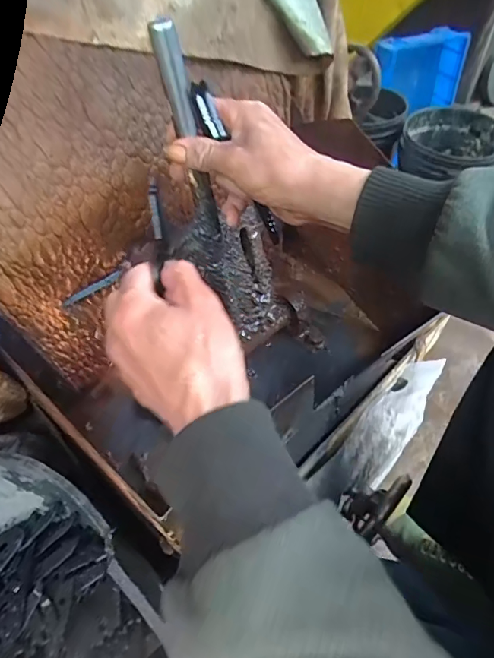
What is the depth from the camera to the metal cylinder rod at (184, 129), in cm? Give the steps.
Edge pixels: (159, 17), (212, 229)
Real size across the line of sight ≈ 18.3 cm
Apparent size = sqrt((212 - 159)^2 + (229 - 17)^2) = 219 px
Focal length ≈ 430 px
Distance = focal length * real size / apparent size = 430 * 18.3 / 219 = 35.9 cm
